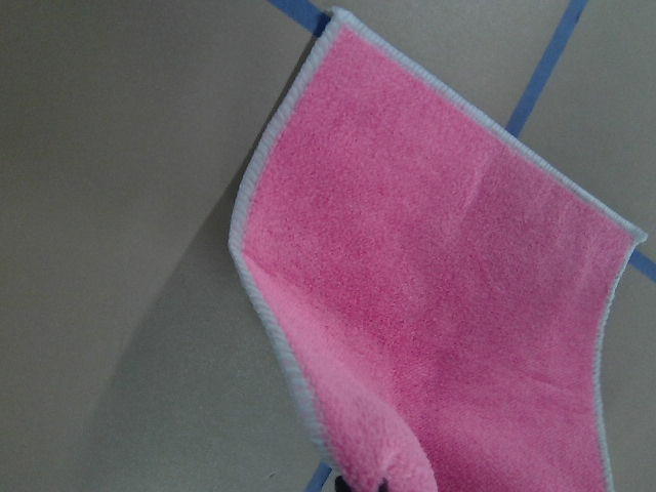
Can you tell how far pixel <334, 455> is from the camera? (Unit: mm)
142
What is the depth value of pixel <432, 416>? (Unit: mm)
268
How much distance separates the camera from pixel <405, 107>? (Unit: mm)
229
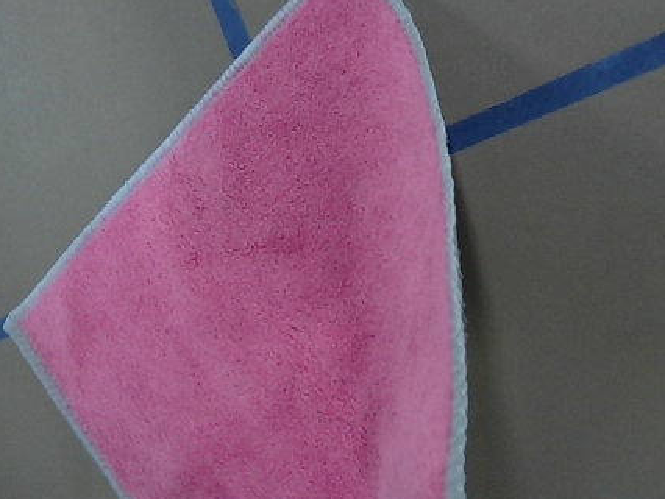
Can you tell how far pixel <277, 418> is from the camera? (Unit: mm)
295
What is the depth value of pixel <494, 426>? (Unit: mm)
265
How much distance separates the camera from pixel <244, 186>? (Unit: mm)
289
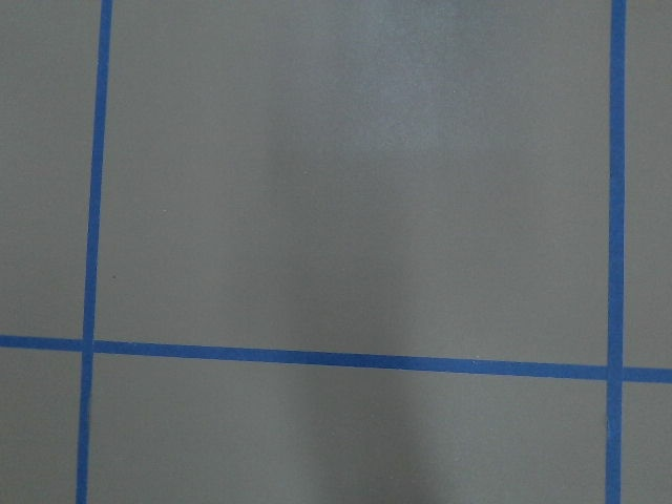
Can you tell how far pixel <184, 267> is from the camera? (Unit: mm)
388
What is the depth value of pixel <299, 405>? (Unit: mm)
372
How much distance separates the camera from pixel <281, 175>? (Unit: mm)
380
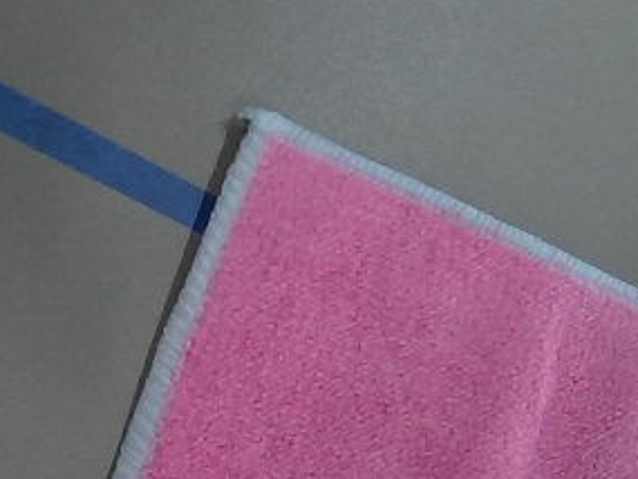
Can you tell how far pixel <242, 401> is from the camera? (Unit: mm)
249
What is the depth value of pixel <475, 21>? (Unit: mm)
294
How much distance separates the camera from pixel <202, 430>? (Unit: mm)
244
